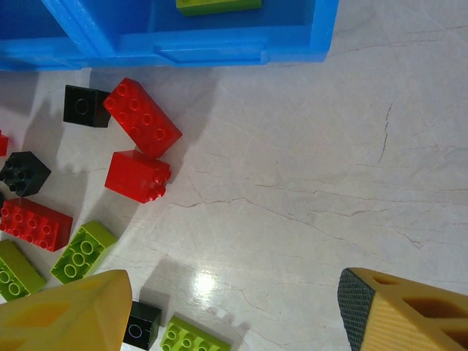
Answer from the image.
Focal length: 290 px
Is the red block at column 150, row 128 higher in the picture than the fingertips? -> yes
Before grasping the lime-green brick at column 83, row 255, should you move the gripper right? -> no
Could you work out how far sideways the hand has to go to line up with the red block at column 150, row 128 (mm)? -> 68 to the left
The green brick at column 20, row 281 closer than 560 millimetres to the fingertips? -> yes
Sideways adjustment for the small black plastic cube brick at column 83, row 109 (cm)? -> 12.8 to the left
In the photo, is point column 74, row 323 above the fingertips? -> no
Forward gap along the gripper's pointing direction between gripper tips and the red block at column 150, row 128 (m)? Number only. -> 0.161
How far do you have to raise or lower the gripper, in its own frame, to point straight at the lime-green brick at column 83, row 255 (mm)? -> 112 down
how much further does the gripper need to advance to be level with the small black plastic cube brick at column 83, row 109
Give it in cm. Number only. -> 17.7
